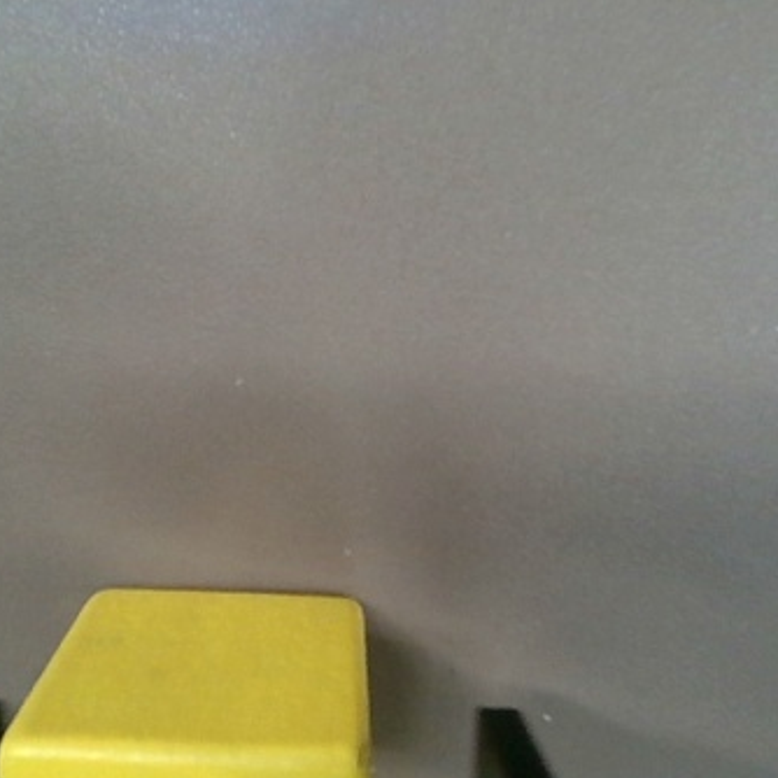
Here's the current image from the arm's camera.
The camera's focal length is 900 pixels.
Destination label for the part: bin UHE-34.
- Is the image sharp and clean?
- No, it is rather soft and grainy, and the dark piece at the bottom edge is blurry.
- In which direction and by how much should the end effector translate sideways to align with the yellow block @ (x=189, y=758)? Use cm.
- 0.5 cm to the left.
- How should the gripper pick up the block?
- Close the fingers gently on two opposite sides of it, then lift straight up.
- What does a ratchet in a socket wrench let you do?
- It lets you keep turning a fastener one way by swinging the handle back and forth without lifting the tool off.
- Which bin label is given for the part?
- UHE-34
- Where along the depth axis is the yellow block @ (x=189, y=758), counting from the camera? Use cm.
- About 12.0 cm.
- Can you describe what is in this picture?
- A yellow block with rounded edges sits on a plain grey surface at the lower left, with dark gripper tips just showing at the bottom edge.
